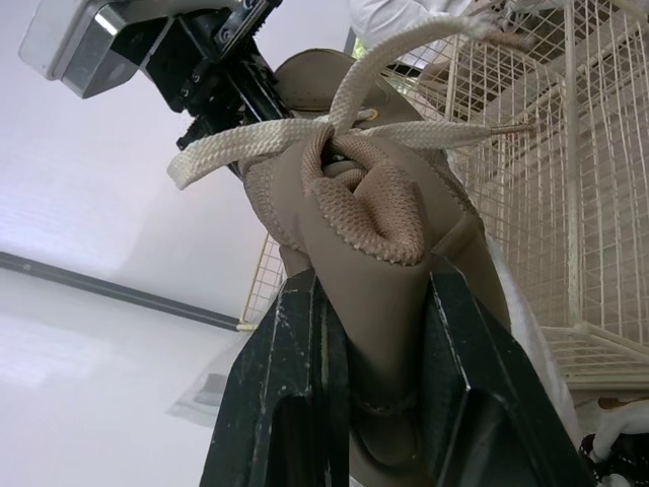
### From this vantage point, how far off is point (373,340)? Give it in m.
About 0.067 m

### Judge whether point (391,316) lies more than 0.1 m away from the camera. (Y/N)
N

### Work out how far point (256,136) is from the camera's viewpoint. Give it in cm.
About 12.1 cm

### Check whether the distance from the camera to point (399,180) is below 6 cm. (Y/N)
N

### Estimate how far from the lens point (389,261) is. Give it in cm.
About 6.3 cm

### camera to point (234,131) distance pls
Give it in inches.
About 4.8 in

